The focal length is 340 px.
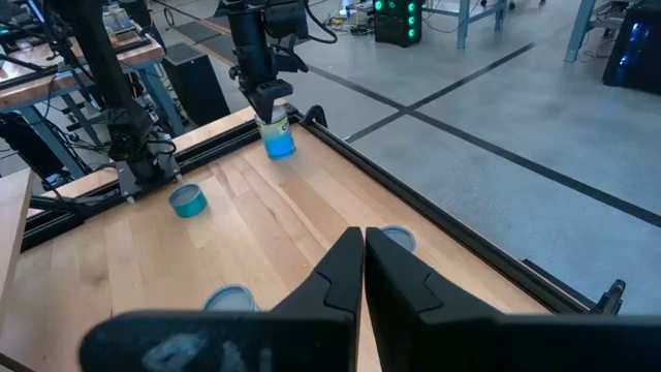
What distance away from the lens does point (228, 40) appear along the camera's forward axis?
4.611 metres

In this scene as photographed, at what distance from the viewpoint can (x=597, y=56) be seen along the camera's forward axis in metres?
2.716

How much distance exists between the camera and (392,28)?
140.03 inches

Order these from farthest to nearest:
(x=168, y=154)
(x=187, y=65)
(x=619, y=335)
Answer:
1. (x=187, y=65)
2. (x=168, y=154)
3. (x=619, y=335)

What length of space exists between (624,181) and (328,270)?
7.228ft

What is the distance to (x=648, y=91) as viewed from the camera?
2.224 metres

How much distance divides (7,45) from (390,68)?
284.2 centimetres

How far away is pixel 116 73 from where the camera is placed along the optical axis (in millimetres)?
596

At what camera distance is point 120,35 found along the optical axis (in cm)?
191.8

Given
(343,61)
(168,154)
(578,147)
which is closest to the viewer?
(168,154)

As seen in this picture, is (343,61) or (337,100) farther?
(343,61)

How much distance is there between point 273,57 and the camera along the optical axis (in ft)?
1.988

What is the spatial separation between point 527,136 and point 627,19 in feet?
3.350

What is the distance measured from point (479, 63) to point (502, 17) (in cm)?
95.5

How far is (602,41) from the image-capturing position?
2.881 metres

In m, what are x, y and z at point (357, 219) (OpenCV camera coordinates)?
(0.048, 0.062, 0.566)

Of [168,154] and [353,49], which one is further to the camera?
[353,49]

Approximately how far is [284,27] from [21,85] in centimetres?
170.4

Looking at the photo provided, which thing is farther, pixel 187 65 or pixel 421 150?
pixel 187 65

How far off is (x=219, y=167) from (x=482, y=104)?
2.247 meters

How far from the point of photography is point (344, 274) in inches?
2.72

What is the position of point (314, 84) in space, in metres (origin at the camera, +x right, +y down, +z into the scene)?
(-0.147, -0.950, 3.190)

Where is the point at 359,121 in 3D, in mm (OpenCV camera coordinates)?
(230, -470, 2536)
